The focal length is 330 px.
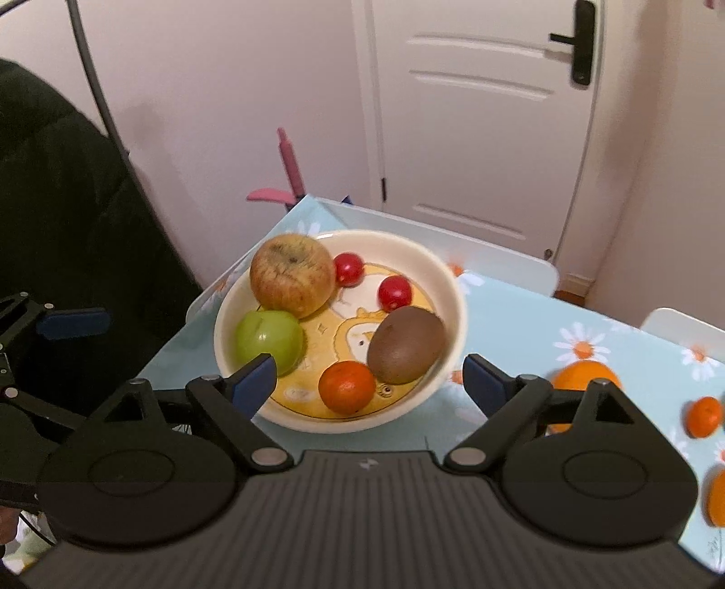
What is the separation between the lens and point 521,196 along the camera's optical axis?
1.116 meters

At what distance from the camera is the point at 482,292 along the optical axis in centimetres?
30.4

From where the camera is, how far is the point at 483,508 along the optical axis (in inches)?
1.67

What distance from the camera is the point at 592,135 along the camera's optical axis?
0.824 m

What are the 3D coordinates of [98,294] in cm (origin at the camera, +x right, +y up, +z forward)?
(-39.8, -2.4, 38.4)

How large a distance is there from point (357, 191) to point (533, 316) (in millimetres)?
1186

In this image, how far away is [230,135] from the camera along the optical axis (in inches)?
29.49

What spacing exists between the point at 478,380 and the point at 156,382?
0.867ft

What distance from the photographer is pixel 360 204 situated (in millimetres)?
1434

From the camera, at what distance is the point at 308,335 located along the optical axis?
28.2cm

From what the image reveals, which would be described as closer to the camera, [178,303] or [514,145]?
[178,303]

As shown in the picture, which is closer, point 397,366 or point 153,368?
point 397,366

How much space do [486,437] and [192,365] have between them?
0.274 m

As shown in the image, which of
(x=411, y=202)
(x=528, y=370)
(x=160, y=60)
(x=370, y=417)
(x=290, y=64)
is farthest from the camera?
(x=411, y=202)

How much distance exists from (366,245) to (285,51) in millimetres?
792

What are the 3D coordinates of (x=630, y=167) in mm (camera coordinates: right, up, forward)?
(857, 361, 802)

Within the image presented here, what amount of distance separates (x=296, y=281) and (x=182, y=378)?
0.139 meters

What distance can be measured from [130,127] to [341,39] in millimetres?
775

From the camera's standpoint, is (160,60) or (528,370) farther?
(160,60)

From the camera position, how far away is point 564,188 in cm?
99.8

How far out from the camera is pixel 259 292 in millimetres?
255

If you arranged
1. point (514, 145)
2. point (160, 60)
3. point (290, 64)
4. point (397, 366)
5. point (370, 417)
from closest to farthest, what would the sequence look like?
1. point (370, 417)
2. point (397, 366)
3. point (160, 60)
4. point (290, 64)
5. point (514, 145)

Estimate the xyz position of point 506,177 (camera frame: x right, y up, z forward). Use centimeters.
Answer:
(50.1, 36.0, 110.0)
